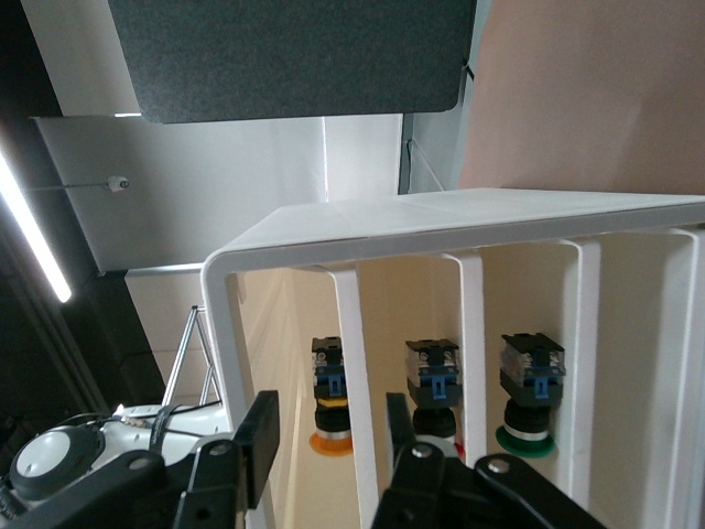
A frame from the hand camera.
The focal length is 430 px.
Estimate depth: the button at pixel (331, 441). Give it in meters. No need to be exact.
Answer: 0.30
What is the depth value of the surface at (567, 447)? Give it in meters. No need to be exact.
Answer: 0.27
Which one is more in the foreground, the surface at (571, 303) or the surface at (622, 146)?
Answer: surface at (571, 303)
